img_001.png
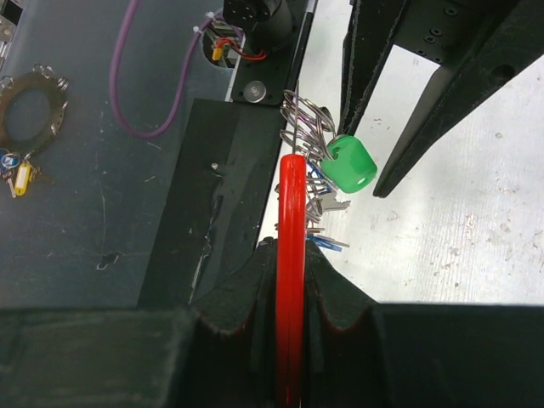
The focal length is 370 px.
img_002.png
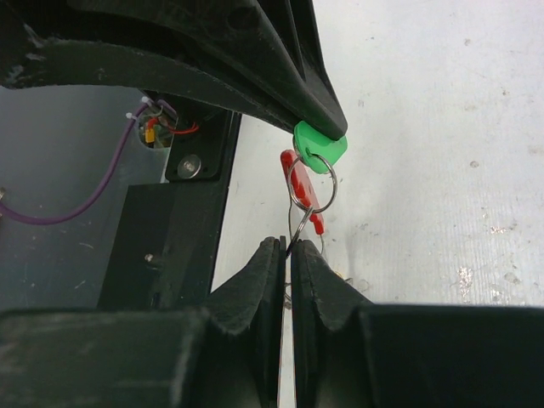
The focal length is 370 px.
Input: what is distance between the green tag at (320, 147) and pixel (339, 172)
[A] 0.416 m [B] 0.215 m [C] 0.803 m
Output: B
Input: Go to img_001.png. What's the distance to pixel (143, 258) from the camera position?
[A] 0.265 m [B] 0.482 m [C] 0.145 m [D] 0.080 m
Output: B
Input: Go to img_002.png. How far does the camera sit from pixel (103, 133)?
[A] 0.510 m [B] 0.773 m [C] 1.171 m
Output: A
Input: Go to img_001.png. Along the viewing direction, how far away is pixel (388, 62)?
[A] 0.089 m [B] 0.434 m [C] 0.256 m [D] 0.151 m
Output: B
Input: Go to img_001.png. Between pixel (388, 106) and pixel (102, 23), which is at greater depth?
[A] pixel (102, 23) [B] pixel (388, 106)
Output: A
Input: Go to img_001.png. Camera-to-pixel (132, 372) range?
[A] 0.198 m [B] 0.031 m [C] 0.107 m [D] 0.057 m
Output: B
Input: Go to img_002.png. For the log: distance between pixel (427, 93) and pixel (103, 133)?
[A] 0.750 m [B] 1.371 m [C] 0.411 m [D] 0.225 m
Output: C
